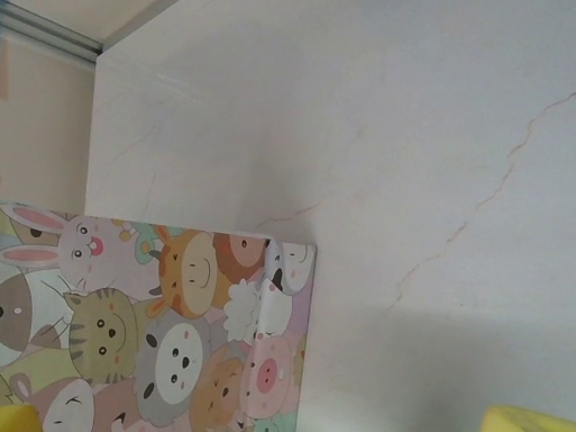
If the hand sits mid-frame, which side of it, left or right, has more room to spare because of the cartoon-animal gift bag @ (152,340)?
=> right
Suppose the photo fades out column by column, beginning on the left. Is the cartoon-animal gift bag @ (152,340) gone before the middle of the picture?
=> yes
